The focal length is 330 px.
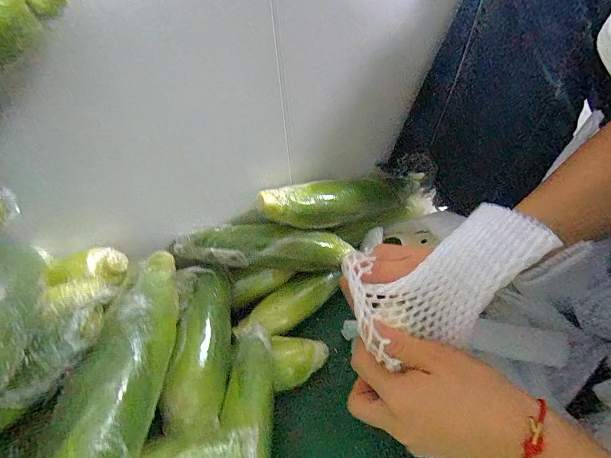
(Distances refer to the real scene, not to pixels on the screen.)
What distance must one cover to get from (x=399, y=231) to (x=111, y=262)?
388mm

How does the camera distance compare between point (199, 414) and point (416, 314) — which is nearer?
point (416, 314)

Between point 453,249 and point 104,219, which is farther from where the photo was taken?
point 104,219

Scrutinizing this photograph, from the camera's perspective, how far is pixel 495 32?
0.331 m

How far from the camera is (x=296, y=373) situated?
0.408 metres

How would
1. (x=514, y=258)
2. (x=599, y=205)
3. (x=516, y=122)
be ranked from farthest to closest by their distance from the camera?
(x=516, y=122), (x=599, y=205), (x=514, y=258)

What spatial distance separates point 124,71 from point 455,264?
311mm

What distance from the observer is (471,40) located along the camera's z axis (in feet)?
1.131

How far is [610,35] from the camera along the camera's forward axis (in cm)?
24.6

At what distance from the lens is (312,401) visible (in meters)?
0.422

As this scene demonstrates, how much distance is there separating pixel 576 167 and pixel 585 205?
3.4 centimetres

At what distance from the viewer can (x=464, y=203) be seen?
42.7 centimetres

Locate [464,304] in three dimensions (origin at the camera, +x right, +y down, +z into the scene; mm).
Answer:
(107, 51, 219)

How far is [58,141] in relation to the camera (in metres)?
0.289

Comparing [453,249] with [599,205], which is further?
[599,205]

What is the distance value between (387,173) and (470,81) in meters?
0.139

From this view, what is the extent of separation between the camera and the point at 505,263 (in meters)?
0.197

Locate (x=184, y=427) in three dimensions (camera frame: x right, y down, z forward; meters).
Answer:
(-0.115, 0.190, 0.312)

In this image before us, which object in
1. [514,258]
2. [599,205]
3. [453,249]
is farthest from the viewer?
[599,205]

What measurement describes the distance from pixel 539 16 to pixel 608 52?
95 mm

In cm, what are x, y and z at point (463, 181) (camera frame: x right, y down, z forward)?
(20.3, -6.1, 41.8)

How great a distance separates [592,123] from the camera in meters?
0.334

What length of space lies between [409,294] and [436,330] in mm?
33
